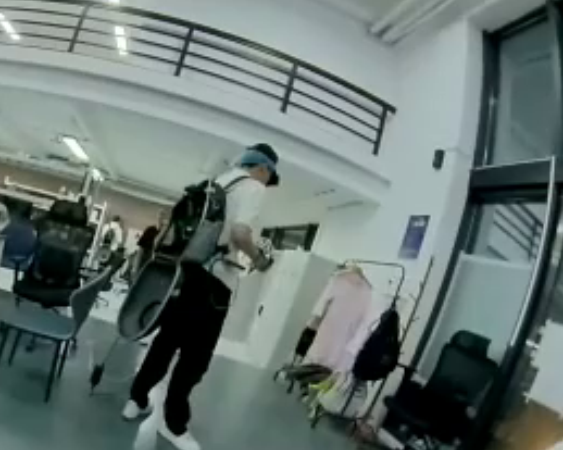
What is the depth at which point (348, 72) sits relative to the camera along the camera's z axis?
13.465ft

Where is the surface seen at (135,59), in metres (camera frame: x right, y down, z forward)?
(-1.370, -1.836, 3.259)

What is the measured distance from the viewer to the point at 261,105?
3541 millimetres

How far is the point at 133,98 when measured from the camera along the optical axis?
124.99 inches

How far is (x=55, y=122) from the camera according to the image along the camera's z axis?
352.8cm

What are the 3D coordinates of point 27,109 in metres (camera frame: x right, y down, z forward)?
(-2.799, -1.593, 3.171)

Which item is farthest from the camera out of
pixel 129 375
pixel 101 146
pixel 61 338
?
pixel 101 146

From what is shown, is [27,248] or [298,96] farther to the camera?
[298,96]

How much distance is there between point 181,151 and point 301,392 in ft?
10.356

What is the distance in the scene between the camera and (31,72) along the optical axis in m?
2.668

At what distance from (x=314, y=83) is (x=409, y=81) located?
1.223 m

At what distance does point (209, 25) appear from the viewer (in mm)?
3519

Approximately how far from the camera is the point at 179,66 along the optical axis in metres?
3.428

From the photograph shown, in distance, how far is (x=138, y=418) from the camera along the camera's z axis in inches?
58.79

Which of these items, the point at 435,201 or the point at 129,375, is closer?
the point at 129,375

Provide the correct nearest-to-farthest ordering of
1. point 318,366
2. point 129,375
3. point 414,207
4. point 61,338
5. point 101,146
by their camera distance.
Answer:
1. point 61,338
2. point 129,375
3. point 318,366
4. point 414,207
5. point 101,146

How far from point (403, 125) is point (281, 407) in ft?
10.909

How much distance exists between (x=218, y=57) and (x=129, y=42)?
94.9 centimetres

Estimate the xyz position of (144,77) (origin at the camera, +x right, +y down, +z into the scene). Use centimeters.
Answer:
(-123.9, -155.4, 314.0)

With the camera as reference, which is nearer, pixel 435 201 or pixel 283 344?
pixel 435 201

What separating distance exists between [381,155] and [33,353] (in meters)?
4.123

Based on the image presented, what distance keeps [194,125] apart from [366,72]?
218.9 cm

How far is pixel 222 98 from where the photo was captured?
3428mm
